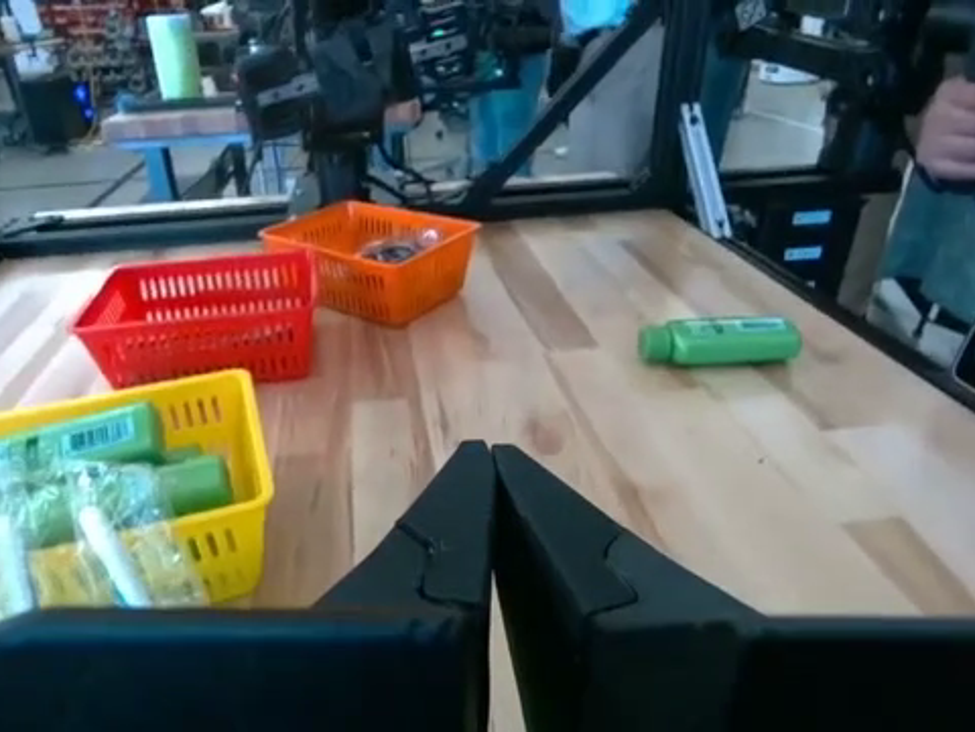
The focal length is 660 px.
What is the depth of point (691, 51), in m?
0.70
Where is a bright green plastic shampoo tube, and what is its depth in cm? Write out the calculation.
Location: (703, 342)
Opposite edges: (638, 341), (801, 341)
Size in pixels = 801 - 638 = 163 px
True size ≈ 10.5 cm
Depth = focal length · true size / size in pixels = 660 · 10.5 / 163 = 42.5 cm
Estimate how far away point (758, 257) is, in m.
0.62
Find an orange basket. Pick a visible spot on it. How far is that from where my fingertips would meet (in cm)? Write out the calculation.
Where the fingertips would meet: at (491, 488), depth ≈ 11.0 cm
Orange basket: at (378, 291), depth ≈ 50.6 cm
Forward = object depth - fingertip depth = 50.6 - 11.0 = 39.6 cm
Right of the fingertips ≈ -5.0 cm
Down from the fingertips ≈ -8.1 cm
Total distance = √(forward² + right² + down²) = √(39.6² + (-5.0)² + (-8.1)²) = 40.7 cm
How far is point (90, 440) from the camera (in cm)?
30.3
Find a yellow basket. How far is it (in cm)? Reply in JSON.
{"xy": [208, 407], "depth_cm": 34.2}
